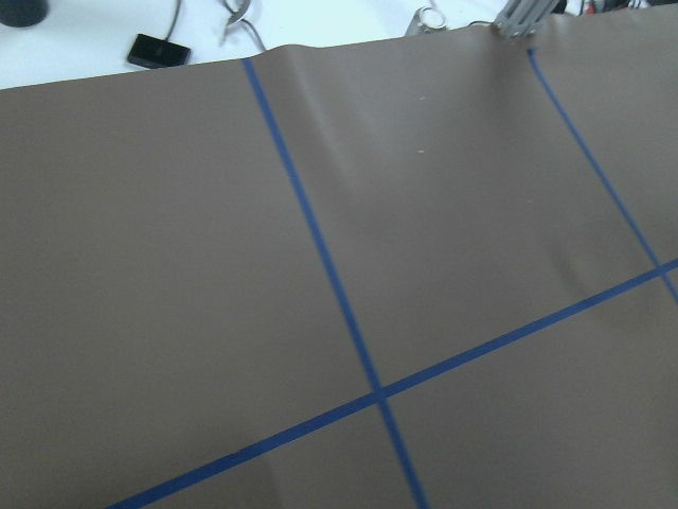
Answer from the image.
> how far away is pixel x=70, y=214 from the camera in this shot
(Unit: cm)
43.6 cm, roughly.
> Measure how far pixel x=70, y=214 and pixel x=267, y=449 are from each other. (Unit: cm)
Best guess: 26.7 cm.
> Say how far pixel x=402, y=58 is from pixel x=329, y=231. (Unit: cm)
roughly 28.4 cm
